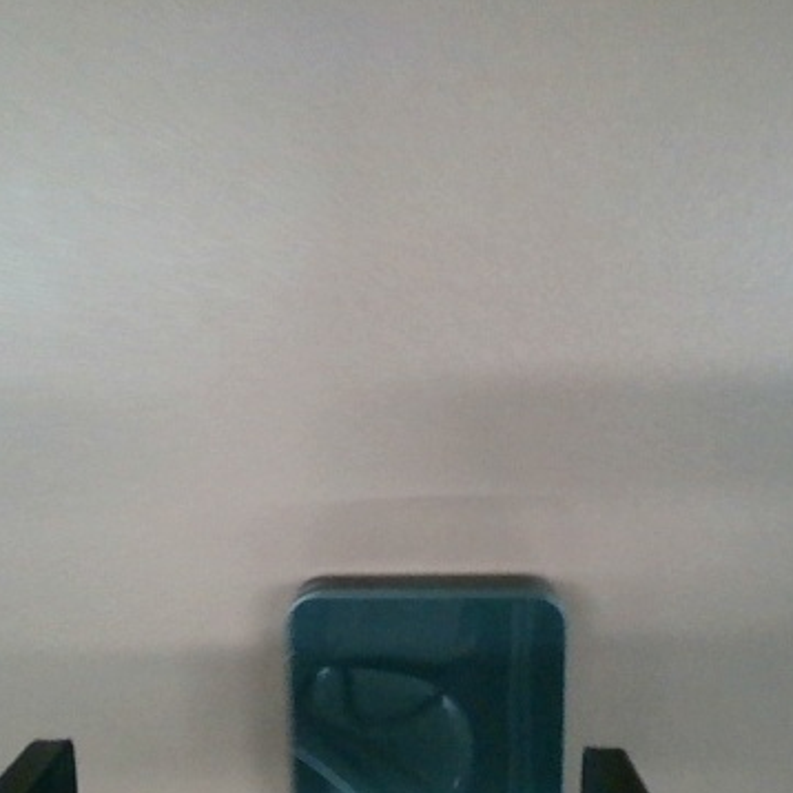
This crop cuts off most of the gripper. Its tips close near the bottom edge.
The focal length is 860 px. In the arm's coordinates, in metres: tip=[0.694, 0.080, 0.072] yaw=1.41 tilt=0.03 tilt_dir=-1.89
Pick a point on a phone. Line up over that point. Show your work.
Phone: at (430, 729)
Going straight down, the gripper lands at: (358, 653)
Offset right in the picture ≈ 0.019 m
Offset up in the picture ≈ -0.021 m
Picture right, in the arm's axes = (cos(yaw), sin(yaw)) = (cos(1.41), sin(1.41)) = (0.160, 0.987)
Picture up, in the arm's axes = (-sin(yaw), cos(yaw)) = (-0.987, 0.160)
Move = offset right * picture right + offset up * picture up = 0.019 * (0.160, 0.987) + (-0.021) * (-0.987, 0.160) = (0.024, 0.015) m
New position = tip + move = (0.694, 0.080) + (0.024, 0.015) = (0.718, 0.095) m
Length of the move = sqrt(0.024^2 + 0.015^2) = 0.028 m
Lined up before moving (within 0.02 m)? 0.028 >= 0.02, so no
